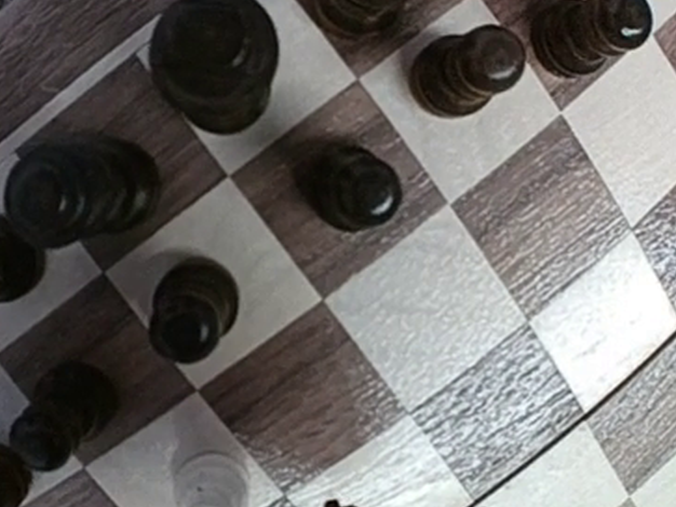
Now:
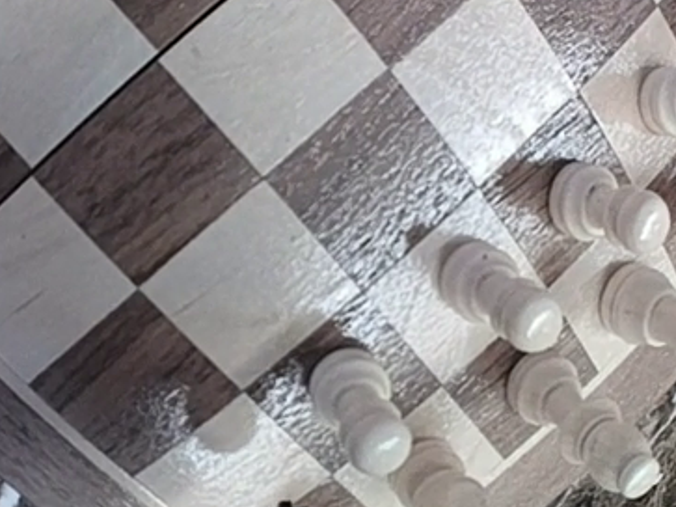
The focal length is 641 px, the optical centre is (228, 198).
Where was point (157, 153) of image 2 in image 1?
out of view
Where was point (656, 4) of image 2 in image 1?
out of view
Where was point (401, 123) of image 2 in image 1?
out of view
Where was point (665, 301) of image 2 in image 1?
out of view
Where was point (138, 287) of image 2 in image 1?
out of view
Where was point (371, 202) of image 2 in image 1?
out of view
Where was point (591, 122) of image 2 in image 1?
out of view
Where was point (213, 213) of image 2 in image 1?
out of view
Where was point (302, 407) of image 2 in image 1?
out of view
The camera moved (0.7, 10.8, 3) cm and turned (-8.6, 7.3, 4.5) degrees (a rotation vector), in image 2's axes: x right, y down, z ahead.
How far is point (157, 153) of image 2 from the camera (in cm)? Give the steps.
Match in image 1: out of view, so can't triangulate
Estimated depth: about 11.2 cm
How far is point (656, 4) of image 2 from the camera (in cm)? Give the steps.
Match in image 1: out of view, so can't triangulate
Estimated depth: about 11.5 cm
